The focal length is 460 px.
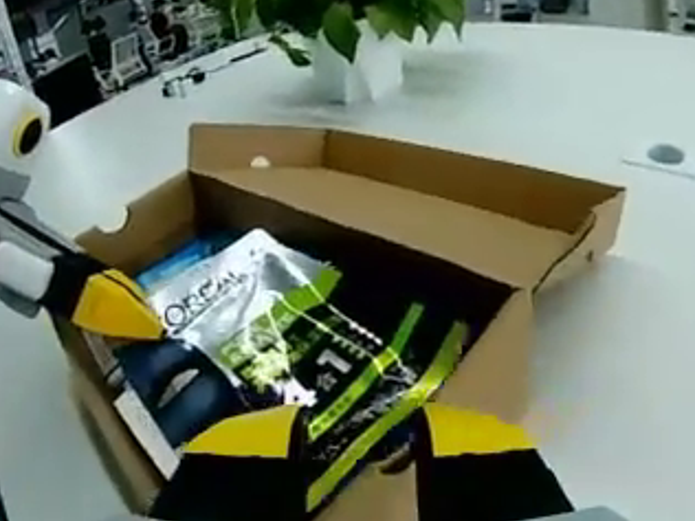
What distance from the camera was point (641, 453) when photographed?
0.584 feet

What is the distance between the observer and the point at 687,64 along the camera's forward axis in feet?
1.761

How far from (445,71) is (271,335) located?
0.637 metres

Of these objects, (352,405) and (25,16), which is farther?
(25,16)

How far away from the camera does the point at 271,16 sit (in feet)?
1.866

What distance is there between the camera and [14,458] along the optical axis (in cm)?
25.6

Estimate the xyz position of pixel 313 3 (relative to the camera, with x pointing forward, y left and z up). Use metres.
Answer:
(0.541, 0.047, 0.336)

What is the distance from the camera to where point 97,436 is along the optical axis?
0.268 metres

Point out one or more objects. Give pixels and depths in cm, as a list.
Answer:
- round insert [667,152]: 36.8 cm
- potted plant [352,5]: 54.1 cm
- pouch [293,322]: 21.1 cm

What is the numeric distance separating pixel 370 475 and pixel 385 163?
0.311 meters

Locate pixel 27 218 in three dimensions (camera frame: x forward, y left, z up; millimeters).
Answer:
(221, 185, 18)

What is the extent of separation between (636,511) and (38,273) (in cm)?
29.5

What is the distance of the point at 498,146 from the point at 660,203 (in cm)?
19.0

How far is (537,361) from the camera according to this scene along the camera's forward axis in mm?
244

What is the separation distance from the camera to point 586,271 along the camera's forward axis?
28.8 cm

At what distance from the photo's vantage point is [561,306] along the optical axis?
0.271 m

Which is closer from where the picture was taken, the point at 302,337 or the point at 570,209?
the point at 302,337

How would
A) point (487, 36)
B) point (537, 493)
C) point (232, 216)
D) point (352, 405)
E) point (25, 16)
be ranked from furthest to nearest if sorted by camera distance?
1. point (25, 16)
2. point (487, 36)
3. point (232, 216)
4. point (352, 405)
5. point (537, 493)
